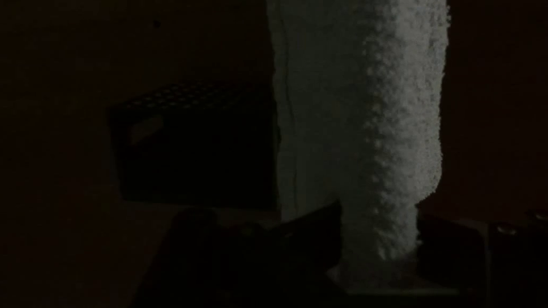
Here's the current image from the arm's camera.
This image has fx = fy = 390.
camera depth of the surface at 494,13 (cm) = 35
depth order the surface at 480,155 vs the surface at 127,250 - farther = surface at 127,250
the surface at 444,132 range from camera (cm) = 39
